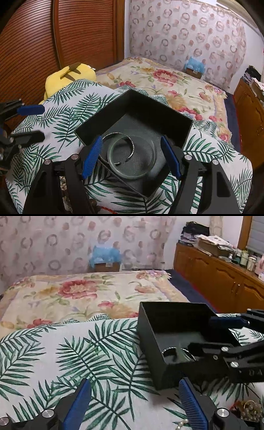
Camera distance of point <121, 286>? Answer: 1.15 m
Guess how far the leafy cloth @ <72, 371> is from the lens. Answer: 0.21 m
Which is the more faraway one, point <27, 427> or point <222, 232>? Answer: point <222, 232>
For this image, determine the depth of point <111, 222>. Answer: 1.71 m
